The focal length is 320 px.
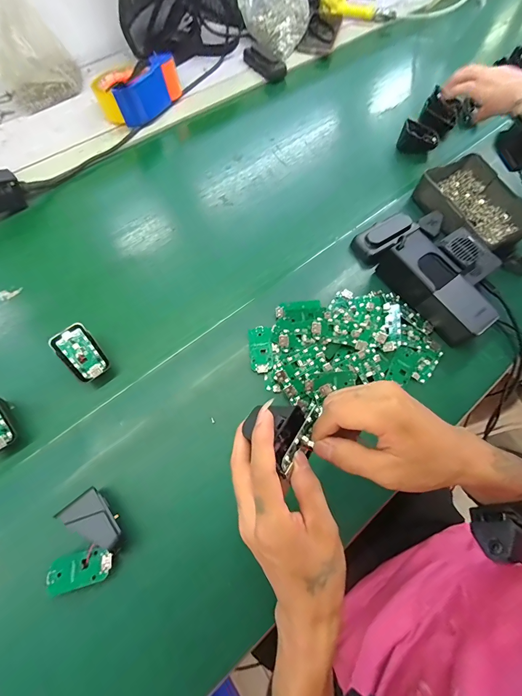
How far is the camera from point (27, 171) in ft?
1.851

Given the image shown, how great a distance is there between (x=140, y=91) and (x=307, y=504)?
721 mm

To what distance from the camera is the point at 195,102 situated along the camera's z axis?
63.2 centimetres

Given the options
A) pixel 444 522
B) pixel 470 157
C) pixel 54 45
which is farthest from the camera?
pixel 54 45

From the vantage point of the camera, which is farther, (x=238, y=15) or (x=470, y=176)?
(x=238, y=15)

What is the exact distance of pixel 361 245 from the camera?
0.479 metres

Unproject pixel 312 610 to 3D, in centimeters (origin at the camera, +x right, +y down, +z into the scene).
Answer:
(3.6, 18.0, 21.9)

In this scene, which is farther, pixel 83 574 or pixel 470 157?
pixel 470 157

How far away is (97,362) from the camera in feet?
1.294

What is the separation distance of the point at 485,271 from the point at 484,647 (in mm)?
435

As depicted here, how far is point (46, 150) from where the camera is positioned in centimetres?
58.7

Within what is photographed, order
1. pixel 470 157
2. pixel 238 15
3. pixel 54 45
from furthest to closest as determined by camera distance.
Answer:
pixel 238 15 → pixel 54 45 → pixel 470 157

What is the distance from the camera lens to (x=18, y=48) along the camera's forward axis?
0.539 m

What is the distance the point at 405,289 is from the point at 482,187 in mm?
253

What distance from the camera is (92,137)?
600 mm

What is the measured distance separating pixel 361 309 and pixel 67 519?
40.1 cm

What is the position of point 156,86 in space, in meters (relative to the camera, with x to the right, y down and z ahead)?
(-0.191, -0.480, 0.586)

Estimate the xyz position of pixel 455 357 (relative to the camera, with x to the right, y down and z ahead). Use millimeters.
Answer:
(266, 13, 436)

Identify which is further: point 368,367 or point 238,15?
point 238,15

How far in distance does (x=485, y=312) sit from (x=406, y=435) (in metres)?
0.280

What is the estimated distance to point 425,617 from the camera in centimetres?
35.9

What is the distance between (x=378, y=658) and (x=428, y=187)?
2.033ft

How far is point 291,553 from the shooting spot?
20.9 centimetres
